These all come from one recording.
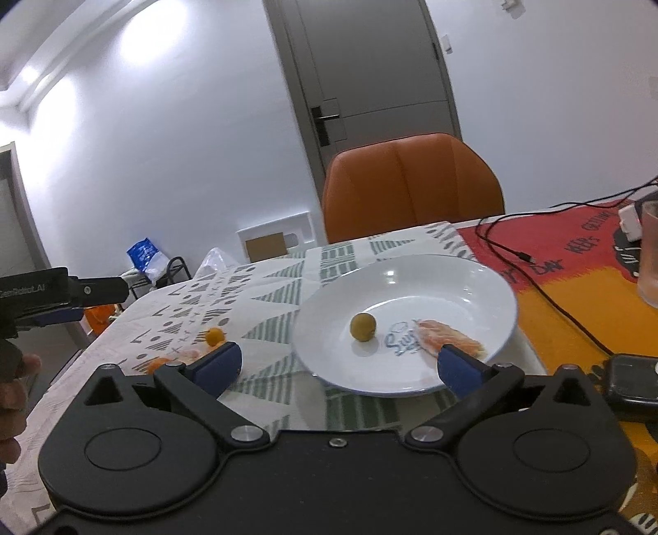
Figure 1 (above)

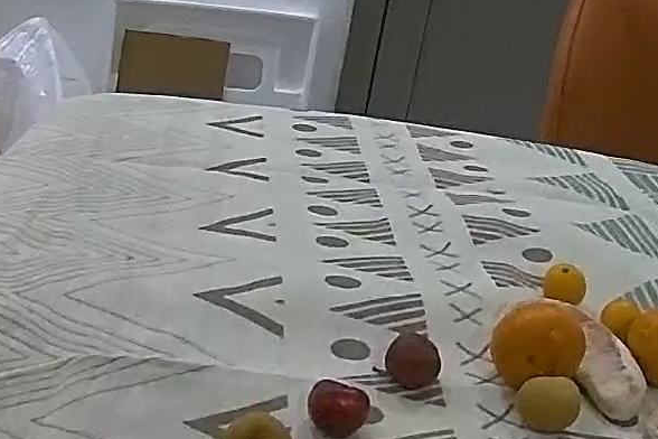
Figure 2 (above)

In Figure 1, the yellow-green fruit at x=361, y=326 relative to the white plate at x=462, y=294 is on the left.
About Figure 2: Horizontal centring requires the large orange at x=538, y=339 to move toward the left.
